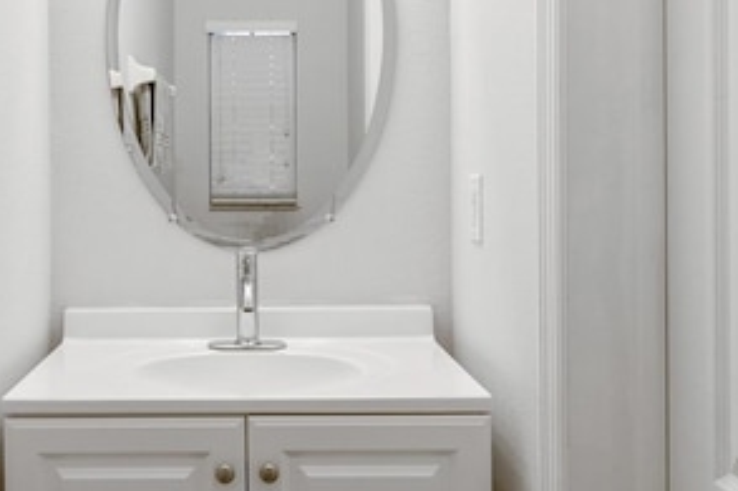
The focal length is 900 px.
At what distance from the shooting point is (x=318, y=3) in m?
1.85

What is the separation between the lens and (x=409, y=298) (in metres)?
1.90

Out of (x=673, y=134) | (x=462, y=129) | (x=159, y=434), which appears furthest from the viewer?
(x=462, y=129)

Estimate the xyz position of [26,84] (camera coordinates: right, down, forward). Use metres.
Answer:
(-0.64, -0.30, 1.60)

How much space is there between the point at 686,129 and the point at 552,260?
8.7 inches

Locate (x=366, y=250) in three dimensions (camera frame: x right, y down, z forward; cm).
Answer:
(-1, 1, 189)

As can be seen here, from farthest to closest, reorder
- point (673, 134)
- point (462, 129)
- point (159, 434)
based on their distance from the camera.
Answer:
point (462, 129) > point (159, 434) > point (673, 134)

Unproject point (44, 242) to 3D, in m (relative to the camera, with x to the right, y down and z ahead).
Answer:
(-0.66, 0.00, 1.74)

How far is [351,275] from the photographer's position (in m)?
1.89

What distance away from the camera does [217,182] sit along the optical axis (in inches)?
73.0

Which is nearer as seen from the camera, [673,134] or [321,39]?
[673,134]

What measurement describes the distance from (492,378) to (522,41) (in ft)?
1.90

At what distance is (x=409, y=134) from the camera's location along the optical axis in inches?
74.4

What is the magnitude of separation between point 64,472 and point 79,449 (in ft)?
0.14

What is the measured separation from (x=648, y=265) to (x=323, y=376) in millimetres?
692

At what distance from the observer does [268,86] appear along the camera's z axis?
6.09 feet

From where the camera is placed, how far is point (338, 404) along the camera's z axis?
4.52 feet

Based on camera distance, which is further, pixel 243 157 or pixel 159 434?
pixel 243 157

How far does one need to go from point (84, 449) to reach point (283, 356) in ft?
1.51

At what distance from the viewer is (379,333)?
1853mm

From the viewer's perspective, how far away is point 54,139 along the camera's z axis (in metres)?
1.80

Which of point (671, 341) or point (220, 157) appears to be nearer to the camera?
point (671, 341)

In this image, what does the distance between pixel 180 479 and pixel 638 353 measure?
2.22 ft
